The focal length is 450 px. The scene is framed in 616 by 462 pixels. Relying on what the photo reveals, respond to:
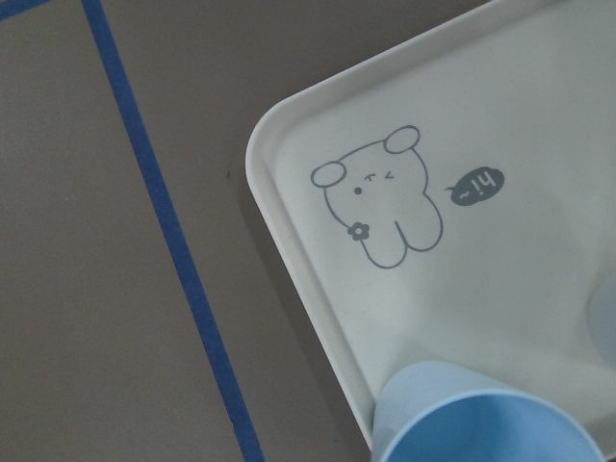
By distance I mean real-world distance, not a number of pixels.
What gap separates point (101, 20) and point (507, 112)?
21.9cm

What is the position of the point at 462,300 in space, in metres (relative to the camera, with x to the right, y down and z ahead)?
(0.077, 0.034, 0.225)

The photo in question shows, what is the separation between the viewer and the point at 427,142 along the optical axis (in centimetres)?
22.9

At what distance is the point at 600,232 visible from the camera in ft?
0.736

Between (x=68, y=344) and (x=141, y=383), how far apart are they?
4.3cm

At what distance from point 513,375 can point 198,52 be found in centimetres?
23.2

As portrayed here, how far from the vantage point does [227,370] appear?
22.9 centimetres

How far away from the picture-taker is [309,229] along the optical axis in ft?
0.753

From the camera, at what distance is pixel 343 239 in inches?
9.00

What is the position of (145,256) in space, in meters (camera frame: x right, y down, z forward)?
(-0.085, 0.012, 0.233)

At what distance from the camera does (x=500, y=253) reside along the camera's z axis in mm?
226

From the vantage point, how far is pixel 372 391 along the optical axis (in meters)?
0.226

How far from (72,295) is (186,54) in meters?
0.140

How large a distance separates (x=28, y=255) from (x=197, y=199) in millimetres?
95

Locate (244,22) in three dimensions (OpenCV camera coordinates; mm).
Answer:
(-34, -112, 237)

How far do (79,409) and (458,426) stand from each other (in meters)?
0.194

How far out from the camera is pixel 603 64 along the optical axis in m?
0.228

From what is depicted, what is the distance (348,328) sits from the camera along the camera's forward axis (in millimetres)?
227
